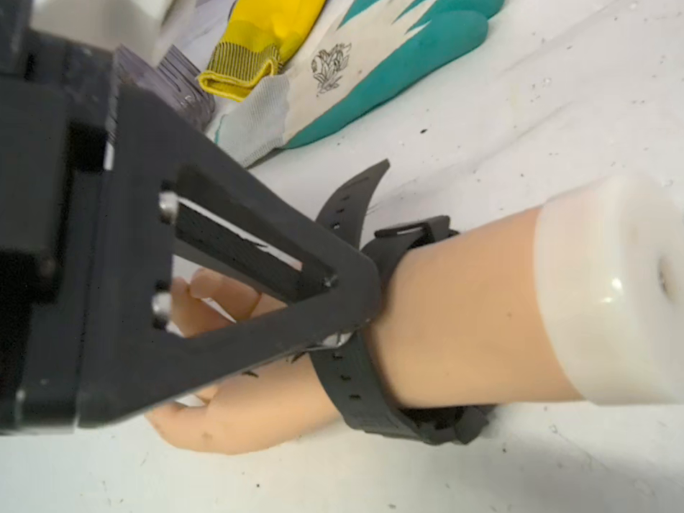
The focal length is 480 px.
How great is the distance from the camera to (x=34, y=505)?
269mm

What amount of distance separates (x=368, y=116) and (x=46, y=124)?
259 mm

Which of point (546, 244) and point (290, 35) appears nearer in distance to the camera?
point (546, 244)

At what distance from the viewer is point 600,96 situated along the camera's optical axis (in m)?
0.232

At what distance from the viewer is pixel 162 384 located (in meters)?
0.091

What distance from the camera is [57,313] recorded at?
8.3 cm

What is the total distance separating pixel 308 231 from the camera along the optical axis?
0.419 feet

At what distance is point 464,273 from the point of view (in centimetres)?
12.7

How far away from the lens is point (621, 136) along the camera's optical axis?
21.3 centimetres

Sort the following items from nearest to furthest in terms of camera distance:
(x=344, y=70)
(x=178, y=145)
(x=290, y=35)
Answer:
(x=178, y=145) < (x=344, y=70) < (x=290, y=35)

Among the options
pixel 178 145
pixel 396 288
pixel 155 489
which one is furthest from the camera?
pixel 155 489

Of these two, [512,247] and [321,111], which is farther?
[321,111]

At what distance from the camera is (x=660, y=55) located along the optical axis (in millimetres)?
228

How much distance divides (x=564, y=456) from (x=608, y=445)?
13 millimetres

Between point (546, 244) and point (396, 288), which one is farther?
point (396, 288)

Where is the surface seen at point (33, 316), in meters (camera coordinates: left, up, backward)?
(0.054, -0.010, -0.082)

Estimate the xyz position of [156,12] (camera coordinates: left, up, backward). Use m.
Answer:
(0.054, 0.065, -0.138)

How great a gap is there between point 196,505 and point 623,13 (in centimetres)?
30.5

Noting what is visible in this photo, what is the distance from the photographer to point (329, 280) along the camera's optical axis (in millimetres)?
133

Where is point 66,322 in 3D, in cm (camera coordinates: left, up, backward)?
(4.9, -1.1, -8.3)

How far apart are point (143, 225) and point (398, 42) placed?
0.251 meters

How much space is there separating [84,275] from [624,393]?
11.2cm

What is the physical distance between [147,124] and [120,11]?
0.058 metres
